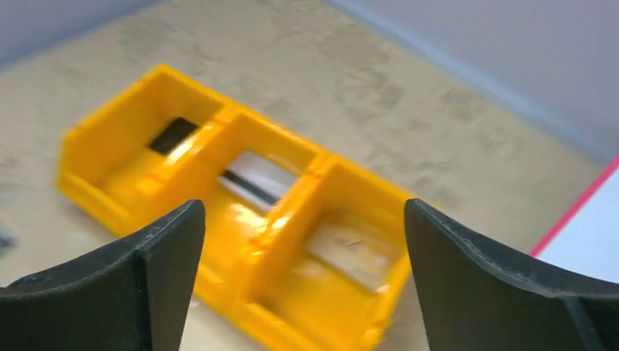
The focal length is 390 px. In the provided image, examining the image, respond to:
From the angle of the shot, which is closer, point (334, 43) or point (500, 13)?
point (500, 13)

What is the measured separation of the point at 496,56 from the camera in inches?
21.56

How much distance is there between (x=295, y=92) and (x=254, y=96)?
0.057 meters

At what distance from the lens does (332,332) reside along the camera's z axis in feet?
1.210

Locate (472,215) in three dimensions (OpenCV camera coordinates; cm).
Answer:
(18.6, 4.5, 44.6)

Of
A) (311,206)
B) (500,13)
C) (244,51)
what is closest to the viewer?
(311,206)

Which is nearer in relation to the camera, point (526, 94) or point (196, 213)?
point (196, 213)

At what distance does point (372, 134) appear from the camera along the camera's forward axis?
0.512 meters

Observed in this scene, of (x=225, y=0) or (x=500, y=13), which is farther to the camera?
(x=225, y=0)

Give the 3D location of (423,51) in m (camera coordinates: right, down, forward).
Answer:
(0.181, -0.195, 0.612)

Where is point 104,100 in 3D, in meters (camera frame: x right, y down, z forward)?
(-0.286, -0.104, 0.539)

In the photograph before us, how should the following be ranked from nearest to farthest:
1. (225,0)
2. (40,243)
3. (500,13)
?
(40,243) < (500,13) < (225,0)

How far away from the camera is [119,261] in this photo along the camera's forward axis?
0.086 meters

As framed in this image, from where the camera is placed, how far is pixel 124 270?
0.277ft

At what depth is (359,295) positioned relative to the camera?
38.9 cm

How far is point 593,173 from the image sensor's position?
0.481 meters

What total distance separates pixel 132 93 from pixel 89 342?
41.7 centimetres

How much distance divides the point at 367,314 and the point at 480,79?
15.36 inches

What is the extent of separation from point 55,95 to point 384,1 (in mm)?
522

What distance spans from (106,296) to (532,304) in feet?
0.257

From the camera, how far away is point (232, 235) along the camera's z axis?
0.423m

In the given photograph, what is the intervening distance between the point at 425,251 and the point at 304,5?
0.643 m

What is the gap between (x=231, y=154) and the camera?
448 millimetres
